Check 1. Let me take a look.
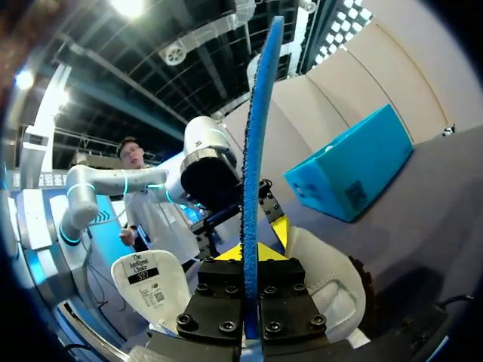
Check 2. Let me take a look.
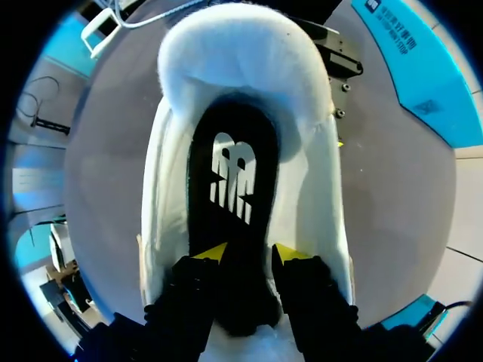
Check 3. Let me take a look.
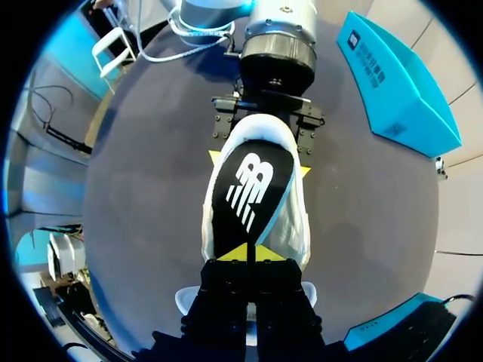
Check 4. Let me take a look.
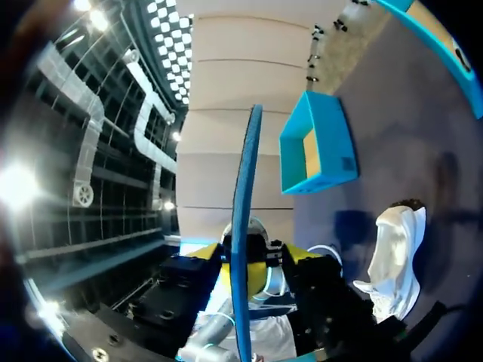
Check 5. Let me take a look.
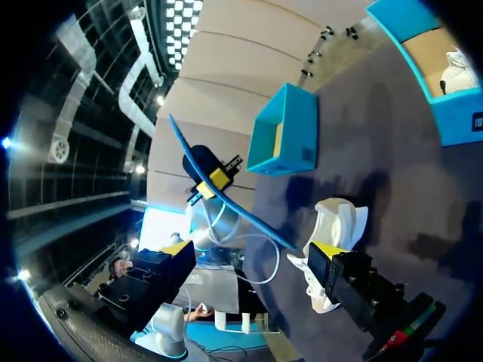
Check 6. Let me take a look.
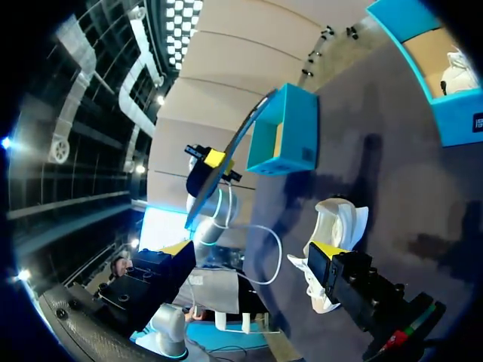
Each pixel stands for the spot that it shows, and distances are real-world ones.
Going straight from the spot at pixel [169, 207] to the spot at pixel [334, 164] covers 206.1 cm.
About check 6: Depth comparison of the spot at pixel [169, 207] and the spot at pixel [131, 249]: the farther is the spot at pixel [131, 249].
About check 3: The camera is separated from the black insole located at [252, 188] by 11.0 cm.
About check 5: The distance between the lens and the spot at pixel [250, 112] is 199.5 cm.
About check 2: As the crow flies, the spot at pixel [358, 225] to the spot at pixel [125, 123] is 31.6 cm.
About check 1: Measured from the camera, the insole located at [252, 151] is 6.7 cm away.
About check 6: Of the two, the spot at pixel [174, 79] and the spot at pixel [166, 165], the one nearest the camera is the spot at pixel [166, 165].
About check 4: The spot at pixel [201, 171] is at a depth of 185.3 cm.
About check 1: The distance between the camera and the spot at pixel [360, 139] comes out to 25.3 cm.
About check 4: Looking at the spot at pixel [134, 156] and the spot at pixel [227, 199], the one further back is the spot at pixel [134, 156].
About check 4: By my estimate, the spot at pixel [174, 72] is 395.3 cm from the camera.
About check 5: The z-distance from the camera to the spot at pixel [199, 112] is 174.7 cm.
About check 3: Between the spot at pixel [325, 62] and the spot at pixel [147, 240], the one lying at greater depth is the spot at pixel [325, 62].
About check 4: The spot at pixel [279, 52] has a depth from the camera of 169.5 cm.
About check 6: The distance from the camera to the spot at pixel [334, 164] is 41.4 cm.
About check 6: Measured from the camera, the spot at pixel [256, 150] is 81.9 cm away.
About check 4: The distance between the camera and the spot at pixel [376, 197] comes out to 32.5 cm.
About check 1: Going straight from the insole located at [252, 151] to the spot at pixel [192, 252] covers 99.3 cm.
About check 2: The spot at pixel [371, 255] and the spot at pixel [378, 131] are 15.7 cm apart.
